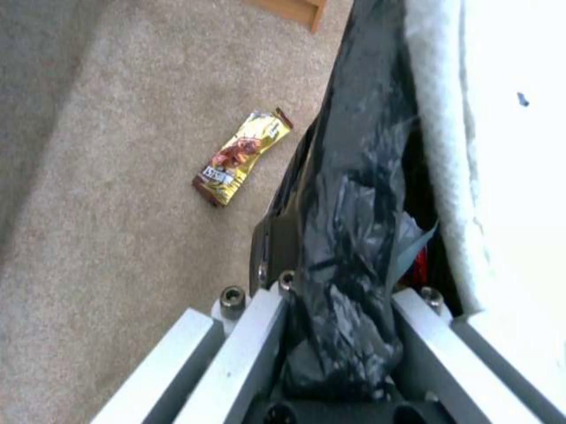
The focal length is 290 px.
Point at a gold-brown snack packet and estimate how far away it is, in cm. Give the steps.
Location: (224, 172)
Edge pixels: (228, 141), (254, 163)
Apparent size = sqrt((254 - 228)**2 + (163 - 141)**2) = 34 px
True size ~ 6.3 cm
Distance from the camera = focal length * true size / apparent size = 290 * 6.3 / 34 = 53.7 cm
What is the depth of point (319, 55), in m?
0.702
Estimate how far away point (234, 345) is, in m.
0.075
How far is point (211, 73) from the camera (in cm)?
60.2
